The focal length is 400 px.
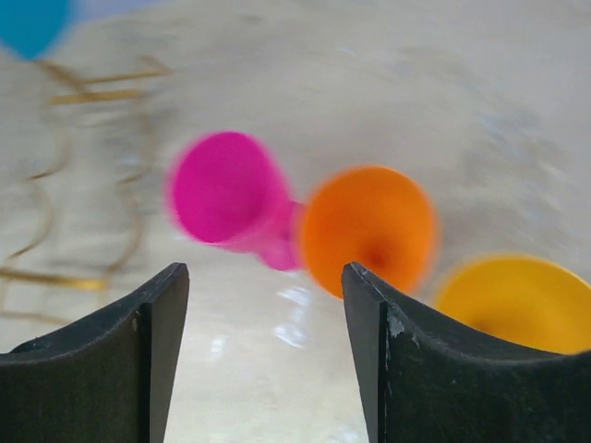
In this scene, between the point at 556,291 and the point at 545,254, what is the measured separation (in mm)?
174

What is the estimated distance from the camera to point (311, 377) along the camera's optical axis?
1.269 feet

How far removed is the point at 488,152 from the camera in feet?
1.29

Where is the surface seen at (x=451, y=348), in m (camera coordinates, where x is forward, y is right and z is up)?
(0.071, 0.027, -0.022)

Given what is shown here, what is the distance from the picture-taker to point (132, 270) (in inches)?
18.37

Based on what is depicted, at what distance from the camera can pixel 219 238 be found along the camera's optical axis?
0.926 ft

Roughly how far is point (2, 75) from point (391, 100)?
2.020ft

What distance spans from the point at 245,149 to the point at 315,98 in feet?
0.64

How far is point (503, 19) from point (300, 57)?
0.21 metres

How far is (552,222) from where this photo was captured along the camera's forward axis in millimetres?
366

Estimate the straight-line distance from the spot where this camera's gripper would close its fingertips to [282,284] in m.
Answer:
0.27

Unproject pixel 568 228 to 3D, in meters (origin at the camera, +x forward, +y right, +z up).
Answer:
(0.362, 0.236, -0.006)

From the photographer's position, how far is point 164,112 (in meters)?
0.51

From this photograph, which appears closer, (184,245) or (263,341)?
(263,341)

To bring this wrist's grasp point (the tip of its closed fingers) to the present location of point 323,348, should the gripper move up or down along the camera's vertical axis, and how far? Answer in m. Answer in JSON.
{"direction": "down", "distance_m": 0.106}

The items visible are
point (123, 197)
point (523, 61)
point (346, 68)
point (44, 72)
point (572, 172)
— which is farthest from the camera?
point (44, 72)

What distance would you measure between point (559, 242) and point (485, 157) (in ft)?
0.32

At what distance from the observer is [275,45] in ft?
1.60

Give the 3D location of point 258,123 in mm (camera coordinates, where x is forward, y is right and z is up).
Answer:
(469, -45, 115)

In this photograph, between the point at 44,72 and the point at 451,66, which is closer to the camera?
the point at 451,66

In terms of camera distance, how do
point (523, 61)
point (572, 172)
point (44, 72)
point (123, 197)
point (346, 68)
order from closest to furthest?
point (572, 172) → point (523, 61) → point (346, 68) → point (123, 197) → point (44, 72)

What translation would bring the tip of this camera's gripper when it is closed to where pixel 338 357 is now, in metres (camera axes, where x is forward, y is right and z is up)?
(0.235, 0.052, -0.113)

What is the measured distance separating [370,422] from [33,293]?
1.745 feet

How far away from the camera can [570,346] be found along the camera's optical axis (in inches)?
8.22

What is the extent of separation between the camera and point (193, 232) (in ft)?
0.90

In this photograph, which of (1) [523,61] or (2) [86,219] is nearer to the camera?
(1) [523,61]

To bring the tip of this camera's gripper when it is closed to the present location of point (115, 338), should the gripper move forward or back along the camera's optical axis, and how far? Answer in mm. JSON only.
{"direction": "back", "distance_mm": 71}
